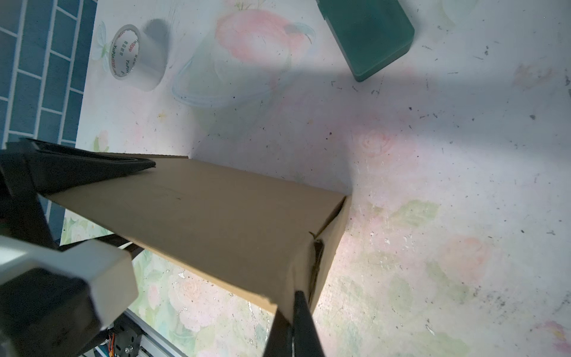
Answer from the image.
answer left or right: which way must the tape roll move to be horizontally centred in the image? right
Is the gripper located right or left of the dark green block at pixel x=371, y=27 in the camera view? left
Relative to the dark green block at pixel x=371, y=27, is the tape roll farther from or closer to the camera? farther
